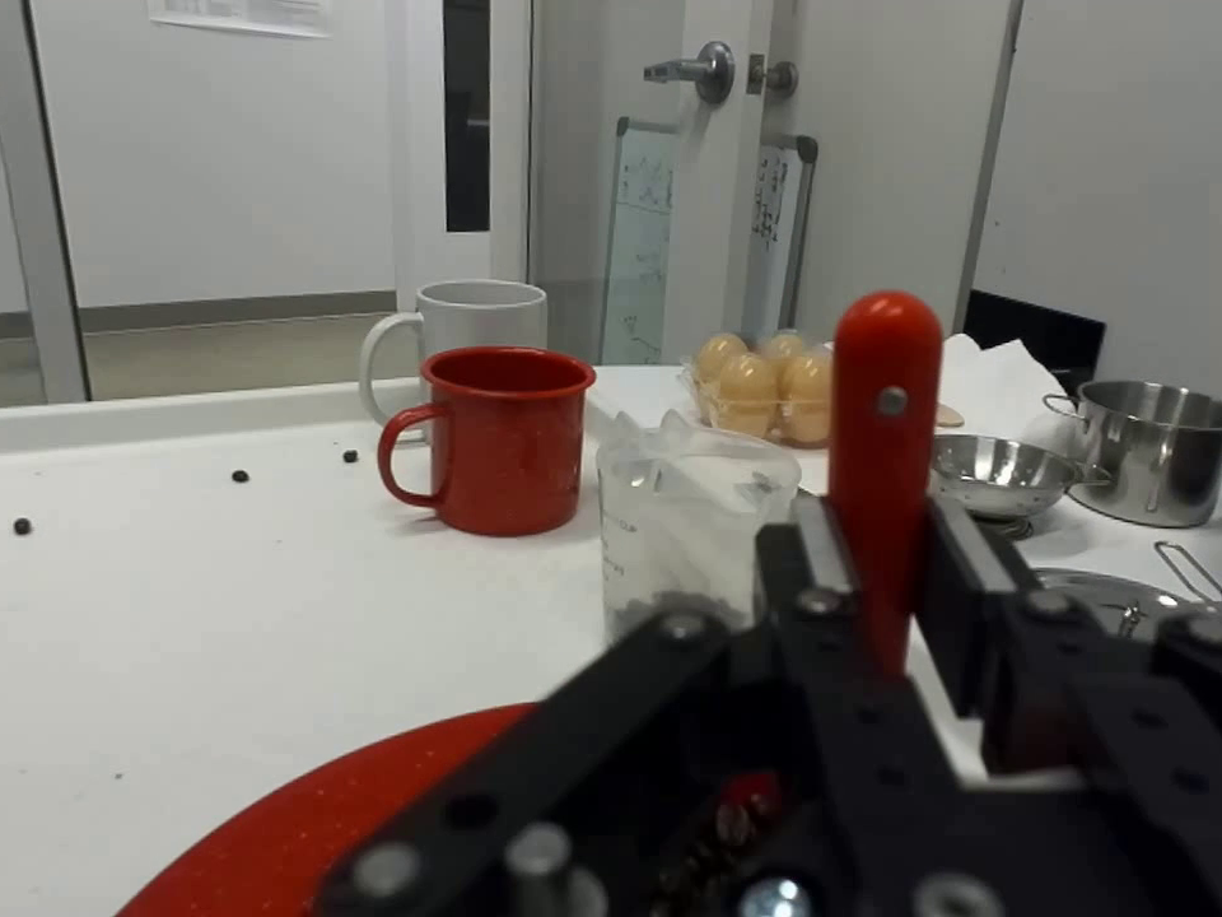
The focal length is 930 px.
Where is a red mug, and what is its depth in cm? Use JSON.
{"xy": [504, 405], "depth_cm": 44.9}
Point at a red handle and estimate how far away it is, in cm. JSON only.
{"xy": [425, 412], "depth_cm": 46.2}
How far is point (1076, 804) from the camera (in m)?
0.094
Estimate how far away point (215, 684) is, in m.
0.352
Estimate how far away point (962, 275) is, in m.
1.201
